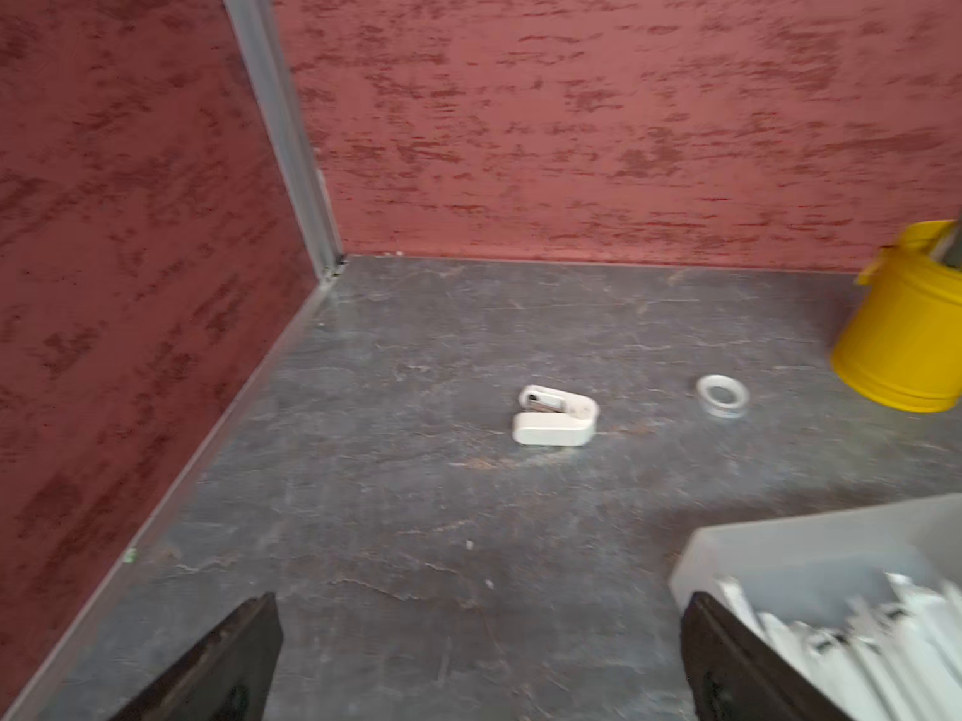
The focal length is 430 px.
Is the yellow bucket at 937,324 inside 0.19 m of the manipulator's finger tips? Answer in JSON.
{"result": false}

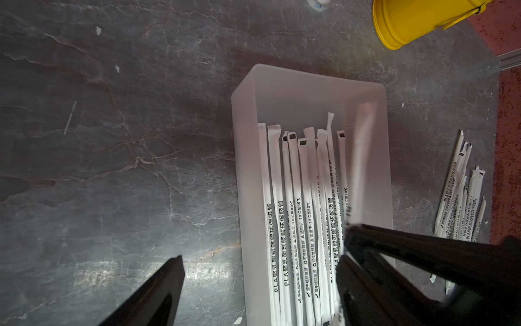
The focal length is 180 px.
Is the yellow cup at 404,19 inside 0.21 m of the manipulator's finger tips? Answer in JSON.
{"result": false}

